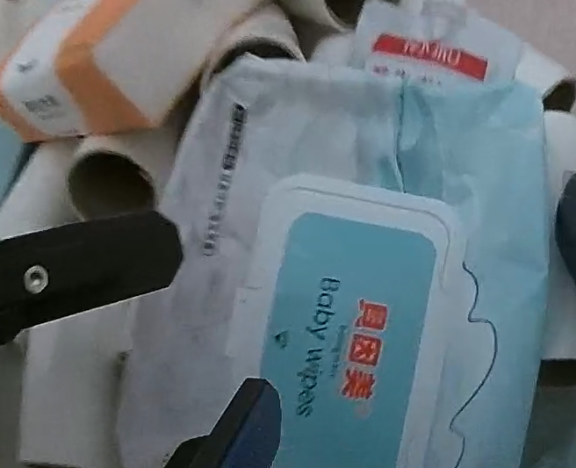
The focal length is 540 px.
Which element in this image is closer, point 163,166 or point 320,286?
point 320,286

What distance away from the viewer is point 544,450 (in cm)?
16.7

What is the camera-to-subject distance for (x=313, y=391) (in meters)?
0.144

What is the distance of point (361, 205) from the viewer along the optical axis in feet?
0.494

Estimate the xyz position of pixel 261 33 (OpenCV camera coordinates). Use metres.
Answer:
(-0.013, -0.079, 0.206)

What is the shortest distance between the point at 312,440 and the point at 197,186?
8.2cm

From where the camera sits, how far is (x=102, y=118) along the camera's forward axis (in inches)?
7.71

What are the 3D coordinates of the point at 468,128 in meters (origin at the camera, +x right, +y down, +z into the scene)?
(0.053, -0.032, 0.153)

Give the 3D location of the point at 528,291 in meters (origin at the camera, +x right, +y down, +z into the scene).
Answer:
(0.065, 0.016, 0.138)

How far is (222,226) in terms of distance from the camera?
162mm

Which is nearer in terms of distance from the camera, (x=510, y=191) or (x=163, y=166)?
(x=510, y=191)

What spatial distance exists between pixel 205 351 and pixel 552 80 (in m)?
0.174

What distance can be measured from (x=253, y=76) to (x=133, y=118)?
0.052 meters

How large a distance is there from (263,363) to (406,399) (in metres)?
0.041

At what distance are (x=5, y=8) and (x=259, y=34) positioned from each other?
211 mm

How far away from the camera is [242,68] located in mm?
166

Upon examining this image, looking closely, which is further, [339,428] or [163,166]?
[163,166]

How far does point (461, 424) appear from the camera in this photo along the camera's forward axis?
0.134 metres

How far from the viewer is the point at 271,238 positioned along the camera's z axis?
0.156m

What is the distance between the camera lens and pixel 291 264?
0.501ft

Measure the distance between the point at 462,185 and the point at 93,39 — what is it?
131mm
